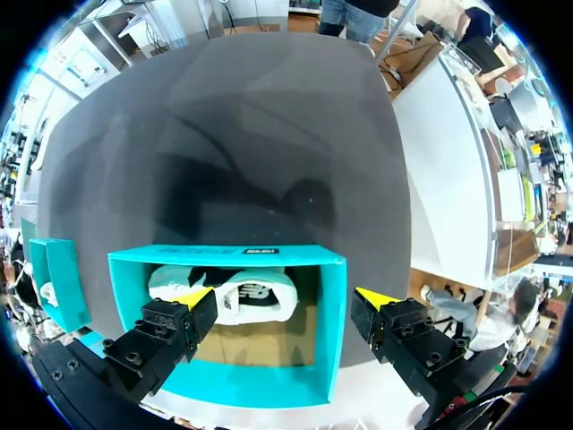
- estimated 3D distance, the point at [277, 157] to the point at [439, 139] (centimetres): 87.9
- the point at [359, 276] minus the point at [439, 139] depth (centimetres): -27.9
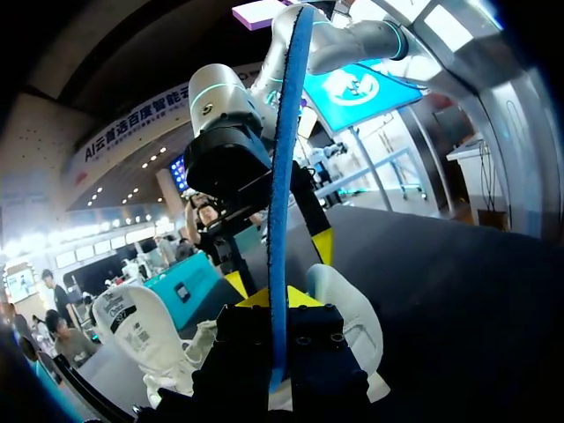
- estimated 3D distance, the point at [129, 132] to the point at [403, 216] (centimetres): 745.2
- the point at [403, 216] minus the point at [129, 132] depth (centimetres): -402.4
